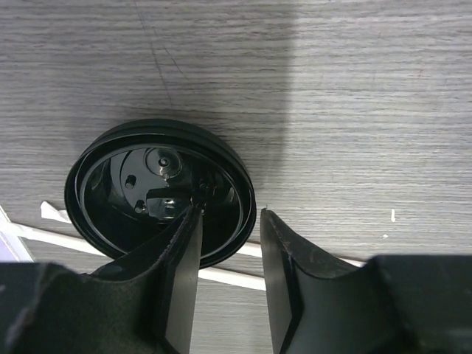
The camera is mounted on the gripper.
1. How much space is there between your fingertips and the black lid at pixel x=159, y=192, in inches?
1.5
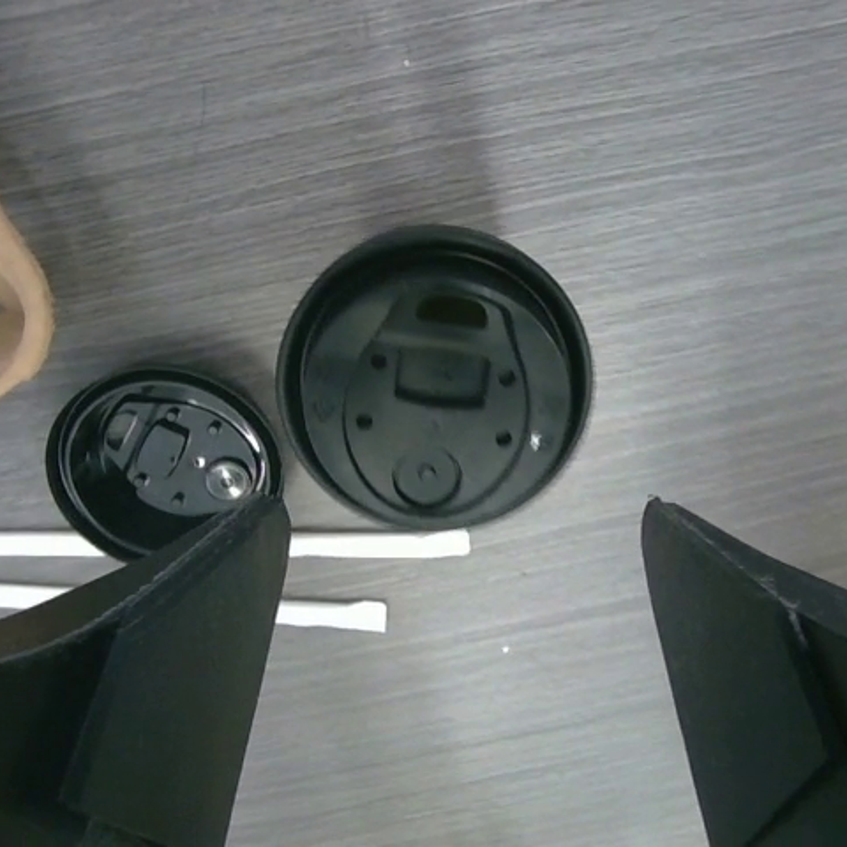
2. How much space is there between your fingertips and the black lid, in inches?
1.8
